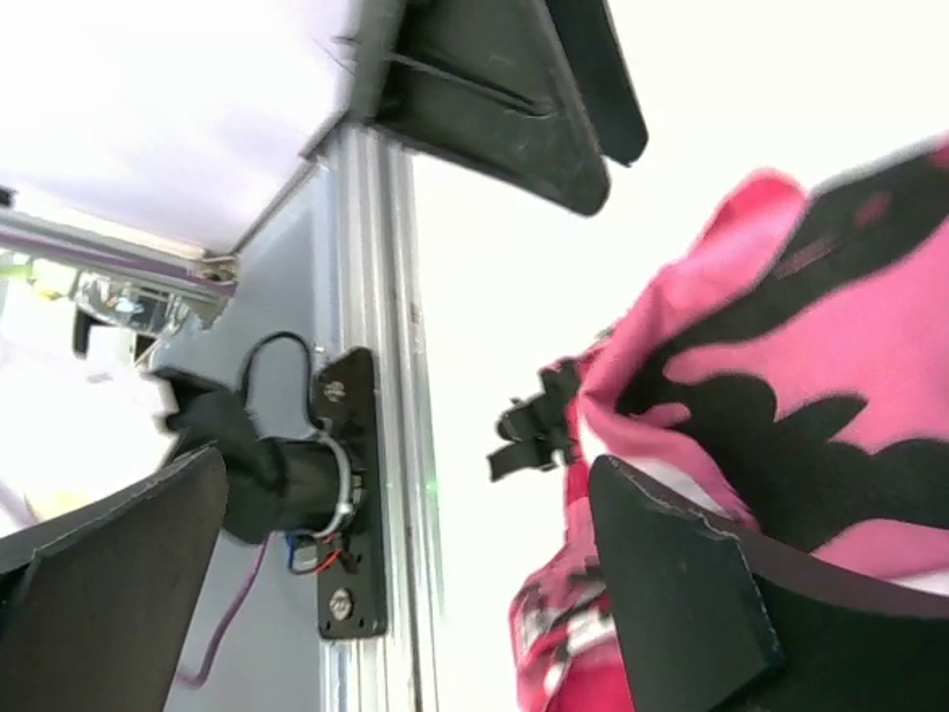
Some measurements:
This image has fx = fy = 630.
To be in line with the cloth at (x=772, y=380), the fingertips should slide 11.3 centimetres right.
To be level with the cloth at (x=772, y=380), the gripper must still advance 4.9 centimetres.
